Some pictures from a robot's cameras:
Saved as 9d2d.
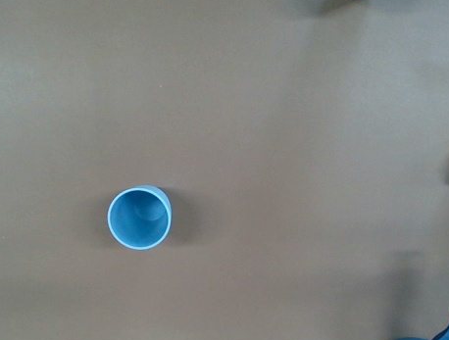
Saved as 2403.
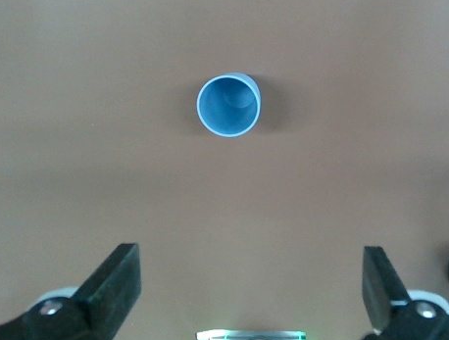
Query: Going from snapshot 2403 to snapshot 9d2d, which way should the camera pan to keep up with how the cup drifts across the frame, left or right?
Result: Left
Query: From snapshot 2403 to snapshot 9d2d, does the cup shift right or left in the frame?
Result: Left
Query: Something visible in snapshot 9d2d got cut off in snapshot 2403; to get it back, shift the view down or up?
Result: Up
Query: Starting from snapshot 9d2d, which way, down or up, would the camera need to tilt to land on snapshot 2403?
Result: Down
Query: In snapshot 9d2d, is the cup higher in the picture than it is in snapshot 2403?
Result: No
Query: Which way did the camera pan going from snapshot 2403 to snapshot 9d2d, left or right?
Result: Right
